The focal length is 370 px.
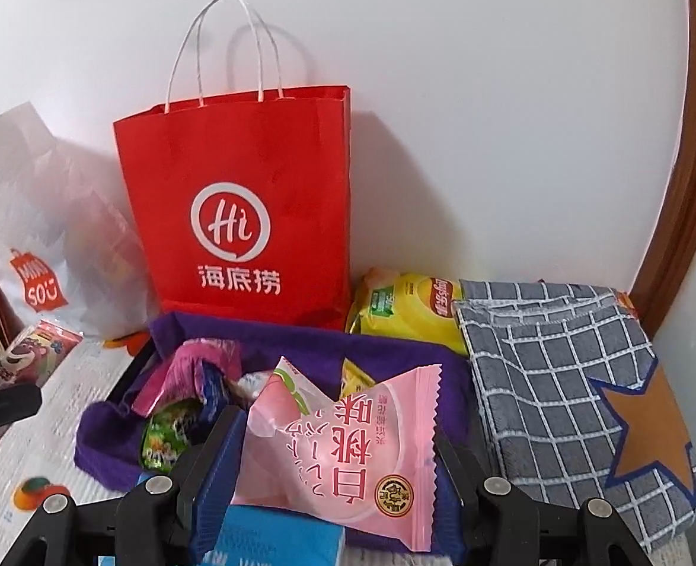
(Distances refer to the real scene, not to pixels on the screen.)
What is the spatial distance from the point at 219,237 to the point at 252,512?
0.844 ft

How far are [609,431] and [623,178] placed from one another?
1.063ft

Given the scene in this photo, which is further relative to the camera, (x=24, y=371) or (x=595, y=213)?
(x=595, y=213)

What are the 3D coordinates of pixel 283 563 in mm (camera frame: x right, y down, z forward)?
(-37, 166, 168)

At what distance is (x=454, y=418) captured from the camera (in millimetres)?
298

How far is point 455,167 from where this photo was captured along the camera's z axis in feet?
1.330

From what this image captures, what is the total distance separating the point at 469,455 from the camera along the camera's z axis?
0.283 feet

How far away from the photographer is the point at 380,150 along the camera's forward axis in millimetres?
403

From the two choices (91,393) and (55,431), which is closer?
(55,431)

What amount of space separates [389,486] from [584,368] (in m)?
0.370

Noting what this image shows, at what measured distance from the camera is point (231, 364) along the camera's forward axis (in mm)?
343

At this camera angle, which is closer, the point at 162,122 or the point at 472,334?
the point at 162,122

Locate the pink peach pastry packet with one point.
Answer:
(350,445)

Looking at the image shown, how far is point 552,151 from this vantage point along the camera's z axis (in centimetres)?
37.7

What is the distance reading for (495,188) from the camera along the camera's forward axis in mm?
415

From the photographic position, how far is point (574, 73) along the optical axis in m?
0.317

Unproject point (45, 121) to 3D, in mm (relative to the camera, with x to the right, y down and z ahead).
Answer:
(-438, -258, 363)

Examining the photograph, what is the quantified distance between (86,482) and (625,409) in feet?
1.845
